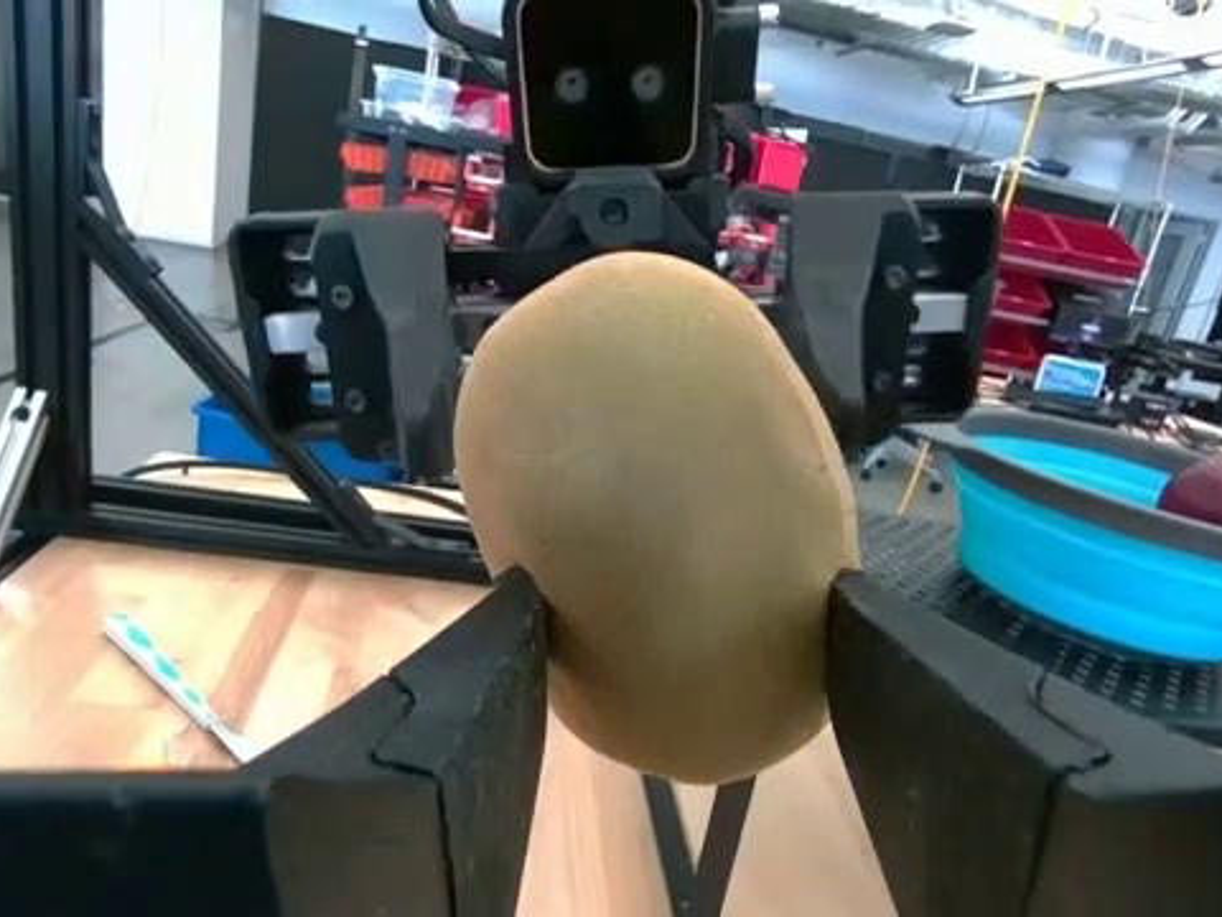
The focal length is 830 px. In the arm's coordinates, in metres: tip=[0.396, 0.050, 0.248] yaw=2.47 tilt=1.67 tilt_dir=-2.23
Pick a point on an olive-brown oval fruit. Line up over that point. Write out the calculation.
Olive-brown oval fruit: at (653, 510)
Going straight down, the gripper lands at: (678, 603)
Gap right in the image ≈ -0.007 m
Gap up in the image ≈ -0.009 m (measured in the arm's xy plane; from this camera angle, the point appears above the landing spot)
Image right, in the arm's axes = (cos(yaw), sin(yaw)) = (cos(2.47), sin(2.47)) = (-0.783, 0.622)
Image up, in the arm's axes = (-sin(yaw), cos(yaw)) = (-0.622, -0.783)
Move = gap right · image right + gap up · image up = -0.007 · (-0.783, 0.622) + (-0.009) · (-0.622, -0.783) = (0.011, 0.003) m
Target = tip + move = (0.396, 0.050) + (0.011, 0.003) = (0.407, 0.053) m
Length of the move = √(0.011² + 0.003²) = 0.011 m
Already lined up (within 0.02 m)? 0.011 < 0.02, so yes
